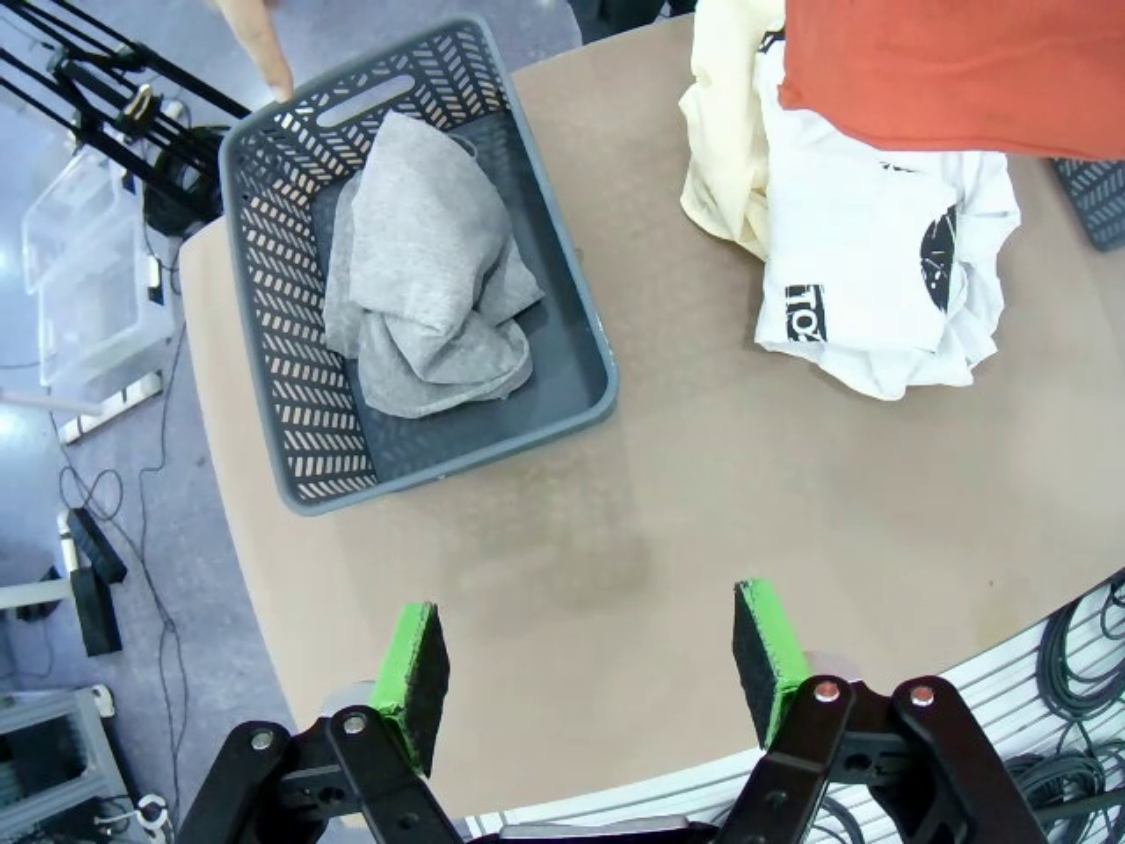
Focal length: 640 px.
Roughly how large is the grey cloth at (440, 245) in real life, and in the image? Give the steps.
Real size ≈ 20.0 cm
Edge pixels: (416, 417), (455, 143)
Size in pixels = √((455 - 416)² + (417 - 143)²) = 277 px
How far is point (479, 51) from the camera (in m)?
0.410
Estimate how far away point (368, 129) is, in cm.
46.5
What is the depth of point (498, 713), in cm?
46.9
